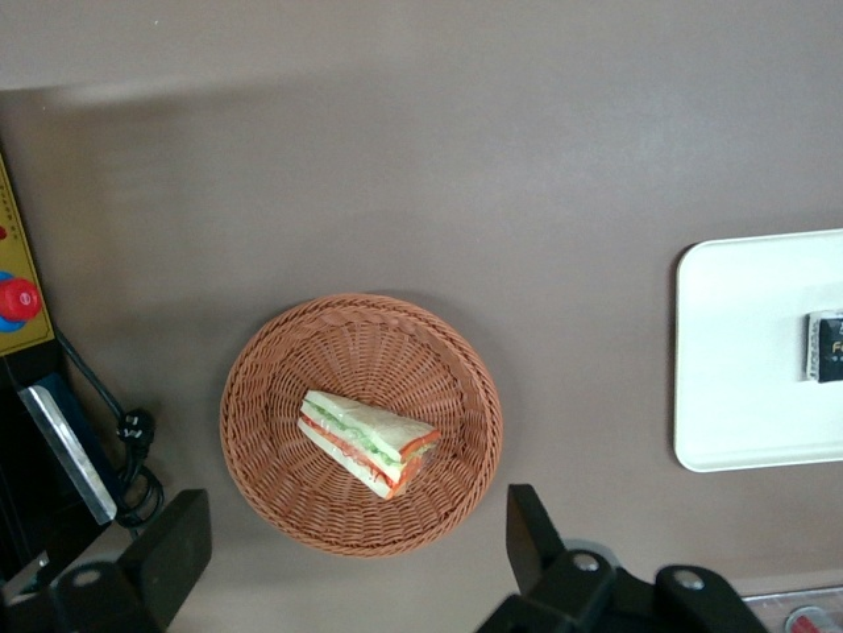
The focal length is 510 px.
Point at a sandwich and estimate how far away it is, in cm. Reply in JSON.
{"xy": [368, 441], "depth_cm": 48.9}
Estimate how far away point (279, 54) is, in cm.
50.2
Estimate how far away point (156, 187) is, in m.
0.529
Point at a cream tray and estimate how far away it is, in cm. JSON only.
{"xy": [736, 356], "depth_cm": 56.6}
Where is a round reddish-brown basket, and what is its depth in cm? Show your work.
Position in the image: (275, 396)
Endpoints: (220, 425), (502, 425)
Span in pixels = 502 − 220 = 282 px
True span ≈ 29.5 cm
Depth = focal length × true span ÷ span in pixels = 510 × 29.5 ÷ 282 = 53.4 cm
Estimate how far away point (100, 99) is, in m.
0.511
